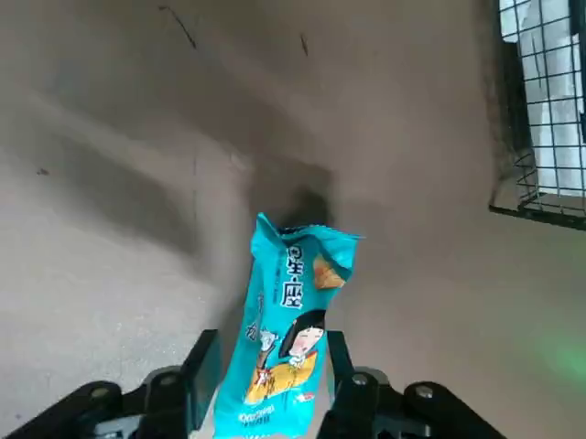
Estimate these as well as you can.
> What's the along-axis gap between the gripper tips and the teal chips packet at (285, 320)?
approx. 0.6 centimetres
